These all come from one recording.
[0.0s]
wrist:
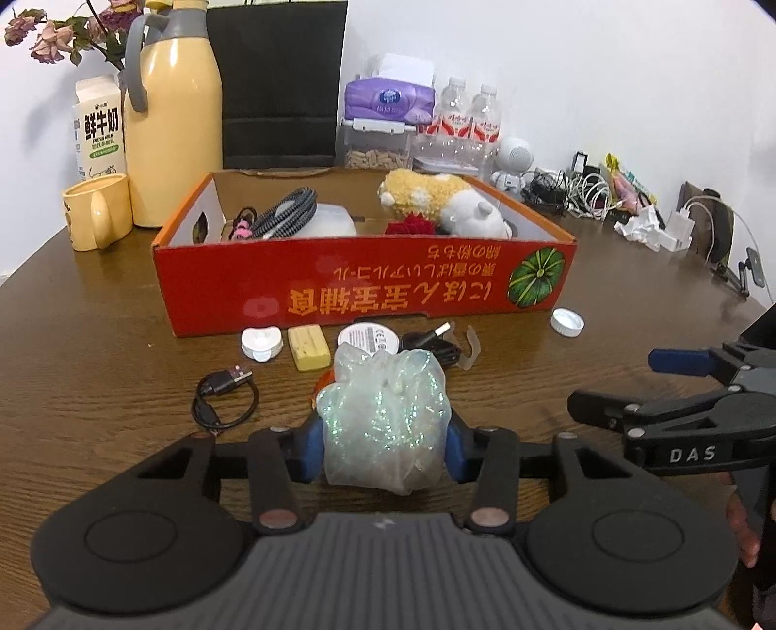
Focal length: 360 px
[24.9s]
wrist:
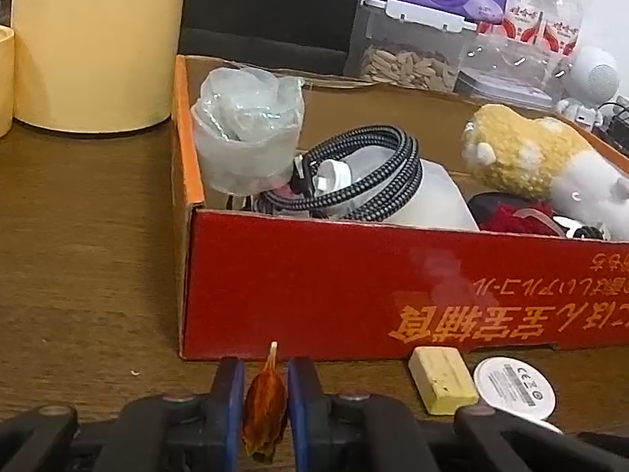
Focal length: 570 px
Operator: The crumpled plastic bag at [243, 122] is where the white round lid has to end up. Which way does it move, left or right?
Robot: Left
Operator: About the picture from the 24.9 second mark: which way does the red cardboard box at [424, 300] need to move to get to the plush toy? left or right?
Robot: Right
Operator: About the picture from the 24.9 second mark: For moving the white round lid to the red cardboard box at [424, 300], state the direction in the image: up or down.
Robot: Up
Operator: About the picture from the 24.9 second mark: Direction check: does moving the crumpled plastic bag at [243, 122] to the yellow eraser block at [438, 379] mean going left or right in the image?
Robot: Right
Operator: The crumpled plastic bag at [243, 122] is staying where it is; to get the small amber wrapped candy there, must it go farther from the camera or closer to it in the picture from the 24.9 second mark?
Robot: Farther
